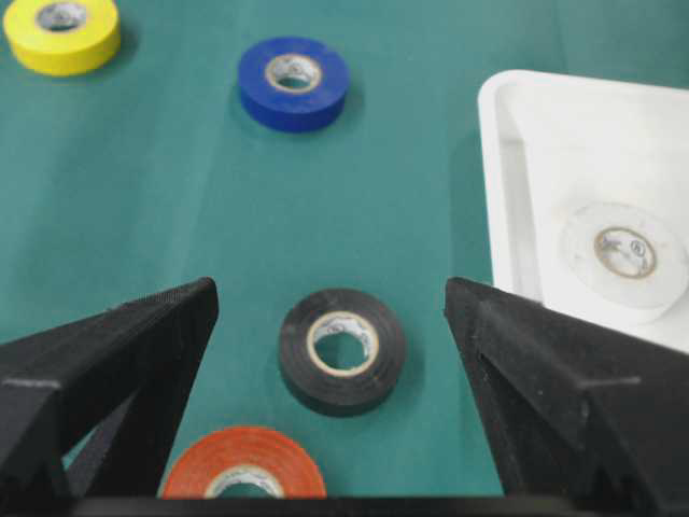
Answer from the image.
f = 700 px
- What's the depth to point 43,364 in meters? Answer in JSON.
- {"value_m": 0.096}
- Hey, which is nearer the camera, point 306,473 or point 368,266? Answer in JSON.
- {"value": "point 306,473"}
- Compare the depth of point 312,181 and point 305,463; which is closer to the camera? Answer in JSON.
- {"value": "point 305,463"}
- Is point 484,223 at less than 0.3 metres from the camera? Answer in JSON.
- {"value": false}
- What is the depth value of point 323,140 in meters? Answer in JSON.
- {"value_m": 0.452}
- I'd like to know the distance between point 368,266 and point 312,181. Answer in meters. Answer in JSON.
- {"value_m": 0.069}
